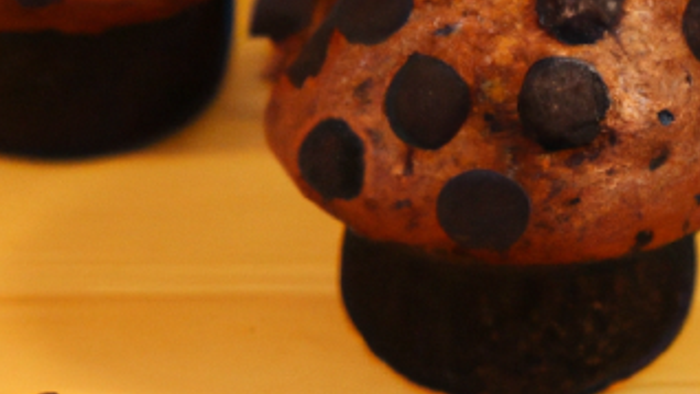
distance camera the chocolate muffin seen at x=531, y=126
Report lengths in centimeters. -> 29.8
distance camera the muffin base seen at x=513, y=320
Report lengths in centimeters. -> 32.4
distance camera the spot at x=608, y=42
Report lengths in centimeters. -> 30.3
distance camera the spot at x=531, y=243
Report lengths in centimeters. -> 30.3
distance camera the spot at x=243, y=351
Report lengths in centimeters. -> 34.8
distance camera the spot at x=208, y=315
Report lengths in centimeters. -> 35.7
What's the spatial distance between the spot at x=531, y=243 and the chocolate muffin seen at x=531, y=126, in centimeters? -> 1.7
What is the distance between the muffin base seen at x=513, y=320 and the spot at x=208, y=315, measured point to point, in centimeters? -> 6.1
